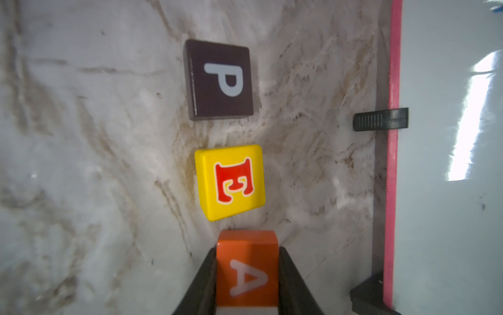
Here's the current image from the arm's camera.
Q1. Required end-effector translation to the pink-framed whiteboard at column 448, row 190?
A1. 132 millimeters to the right, then 17 millimeters up, then 33 millimeters forward

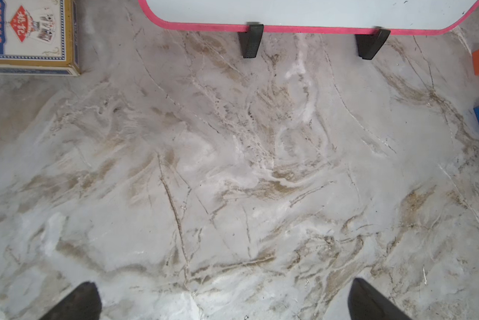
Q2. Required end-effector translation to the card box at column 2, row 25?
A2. 161 millimeters to the left, then 82 millimeters up, then 138 millimeters forward

